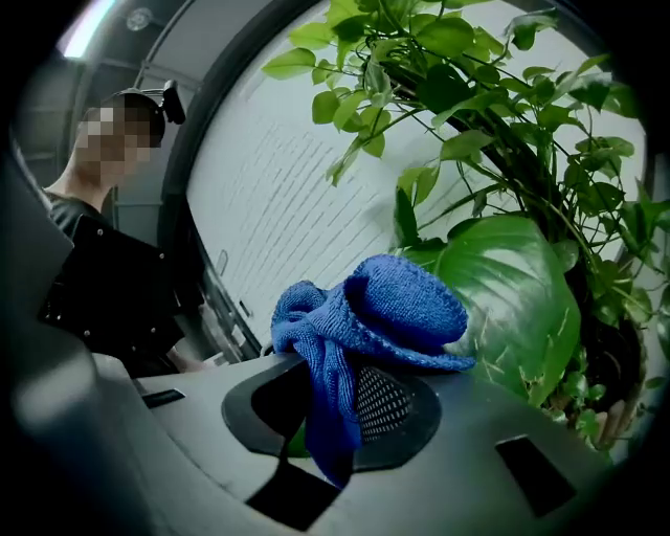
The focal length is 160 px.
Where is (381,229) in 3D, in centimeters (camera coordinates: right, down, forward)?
(19.7, -15.7, 64.6)

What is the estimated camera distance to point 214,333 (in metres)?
2.25

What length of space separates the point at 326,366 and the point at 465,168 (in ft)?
2.53

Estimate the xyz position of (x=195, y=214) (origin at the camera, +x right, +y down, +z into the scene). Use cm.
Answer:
(-162.3, -61.6, 144.2)

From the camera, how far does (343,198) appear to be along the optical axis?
0.69 m

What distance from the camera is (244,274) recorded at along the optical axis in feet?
3.66

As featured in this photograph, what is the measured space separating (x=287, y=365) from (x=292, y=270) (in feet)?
2.78

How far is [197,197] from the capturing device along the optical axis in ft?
4.51

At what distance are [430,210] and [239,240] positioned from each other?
3.995ft

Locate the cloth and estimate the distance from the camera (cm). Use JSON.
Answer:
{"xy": [366, 313], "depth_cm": 9.1}

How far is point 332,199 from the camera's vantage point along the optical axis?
0.71 metres

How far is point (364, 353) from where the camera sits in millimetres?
80

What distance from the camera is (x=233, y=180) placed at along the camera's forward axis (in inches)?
40.24

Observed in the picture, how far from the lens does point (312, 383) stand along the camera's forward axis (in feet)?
0.27

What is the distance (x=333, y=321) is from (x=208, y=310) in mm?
2977

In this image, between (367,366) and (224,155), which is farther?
(224,155)

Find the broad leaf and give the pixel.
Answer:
(508, 297)

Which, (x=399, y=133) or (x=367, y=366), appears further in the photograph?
(x=399, y=133)

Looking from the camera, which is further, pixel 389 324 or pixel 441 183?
pixel 441 183
